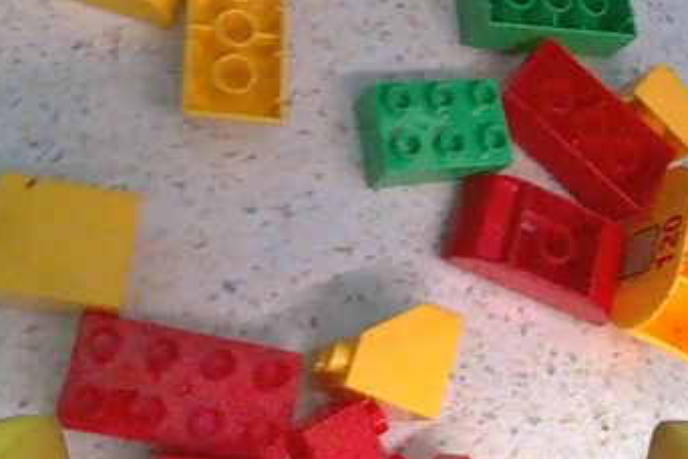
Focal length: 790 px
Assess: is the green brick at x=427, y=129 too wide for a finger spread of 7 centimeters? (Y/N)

N

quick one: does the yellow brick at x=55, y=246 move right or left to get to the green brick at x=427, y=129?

Right

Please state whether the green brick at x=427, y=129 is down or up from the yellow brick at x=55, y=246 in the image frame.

Up

